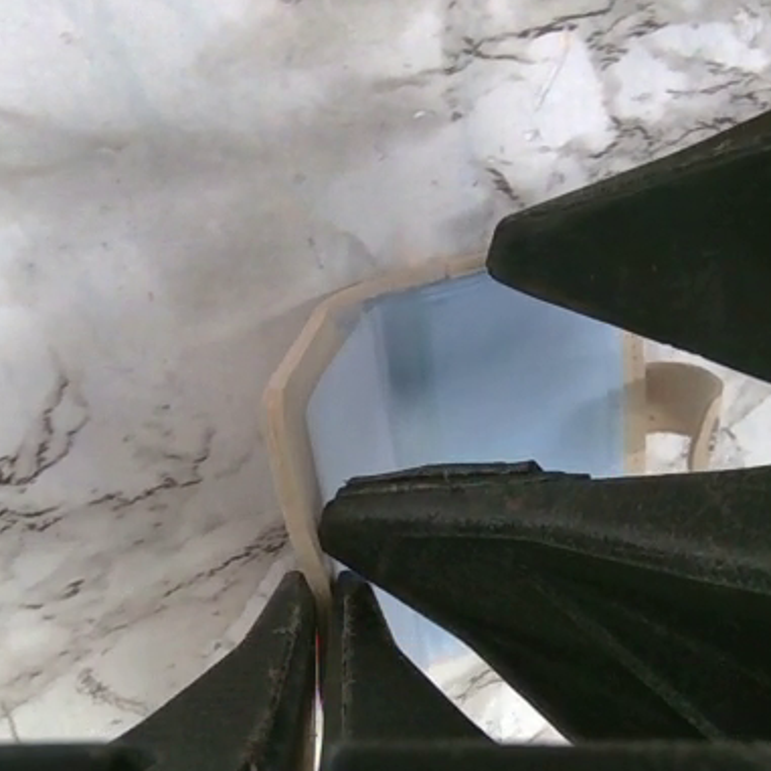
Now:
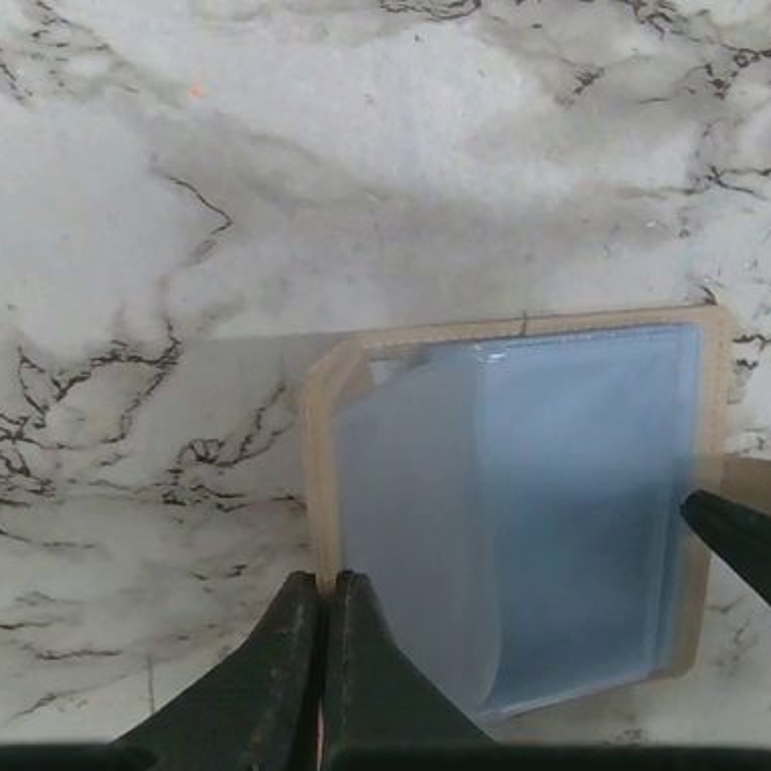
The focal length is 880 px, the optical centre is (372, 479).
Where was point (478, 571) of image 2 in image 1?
hidden
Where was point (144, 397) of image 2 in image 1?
out of view
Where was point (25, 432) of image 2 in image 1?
out of view
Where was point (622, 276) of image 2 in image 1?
[402, 175]
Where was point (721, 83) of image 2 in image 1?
out of view
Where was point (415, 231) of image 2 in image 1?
[164, 176]
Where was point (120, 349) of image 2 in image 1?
out of view
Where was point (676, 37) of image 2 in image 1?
out of view
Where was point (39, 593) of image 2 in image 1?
out of view
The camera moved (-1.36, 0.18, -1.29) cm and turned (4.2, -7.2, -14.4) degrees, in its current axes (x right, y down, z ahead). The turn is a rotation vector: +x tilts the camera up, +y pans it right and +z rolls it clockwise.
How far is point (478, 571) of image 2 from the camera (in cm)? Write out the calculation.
Same point in image 1: hidden, so can't triangulate
Estimated depth: about 20.6 cm
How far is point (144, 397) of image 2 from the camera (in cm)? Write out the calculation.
Same point in image 1: out of view, so can't triangulate
Estimated depth: about 17.8 cm
